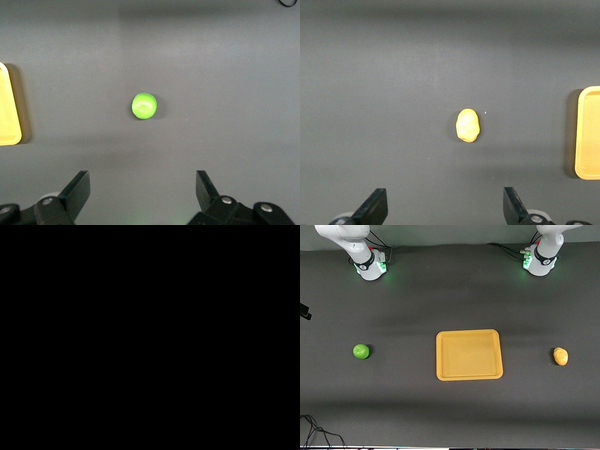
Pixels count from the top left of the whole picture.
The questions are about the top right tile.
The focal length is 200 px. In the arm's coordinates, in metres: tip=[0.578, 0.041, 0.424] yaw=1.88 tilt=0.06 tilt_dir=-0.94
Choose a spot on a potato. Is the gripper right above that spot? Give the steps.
Potato: at (467, 125)
Going straight down, the gripper lands at: (462, 133)
Error right in the image: about 0.014 m
Error up in the image: about 0.021 m
Image right, in the arm's axes = (cos(yaw), sin(yaw)) = (cos(1.88), sin(1.88)) = (-0.304, 0.953)
Image up, in the arm's axes = (-sin(yaw), cos(yaw)) = (-0.953, -0.304)
Move = error right * image right + error up * image up = 0.014 * (-0.304, 0.953) + 0.021 * (-0.953, -0.304) = (-0.024, 0.007) m
Goal = tip + move = (0.578, 0.041) + (-0.024, 0.007) = (0.554, 0.048) m
Length of the move = sqrt((-0.024)^2 + 0.007^2) = 0.025 m
Lined up (within 0.02 m)? 0.025 >= 0.02, so no
